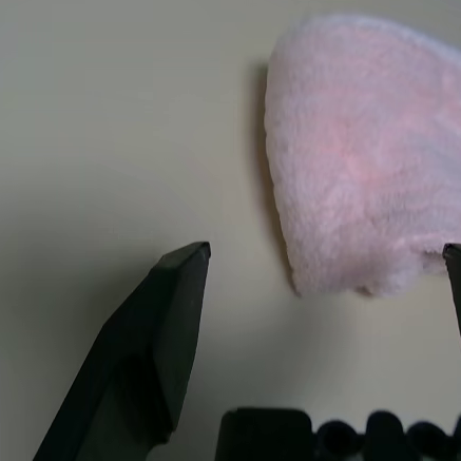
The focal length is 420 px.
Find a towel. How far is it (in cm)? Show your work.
Position in the image: (400, 197)
Edge pixels: (393, 22), (417, 275)
Size in pixels = √((417 − 393)² + (275 − 22)²) = 254 px
Real size ≈ 11.7 cm
Distance from the camera = focal length × real size ÷ size in pixels = 420 × 11.7 ÷ 254 = 19.3 cm
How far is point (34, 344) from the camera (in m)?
0.127
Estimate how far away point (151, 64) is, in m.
0.191
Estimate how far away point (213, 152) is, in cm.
18.6
